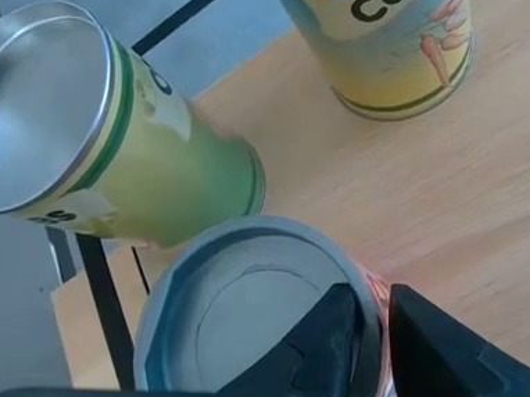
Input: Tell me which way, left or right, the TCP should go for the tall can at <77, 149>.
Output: Left
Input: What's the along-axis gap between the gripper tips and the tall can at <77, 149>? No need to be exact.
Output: 0.03 metres
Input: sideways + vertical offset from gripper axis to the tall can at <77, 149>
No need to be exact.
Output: Left: 0.08 metres / up: 0.03 metres
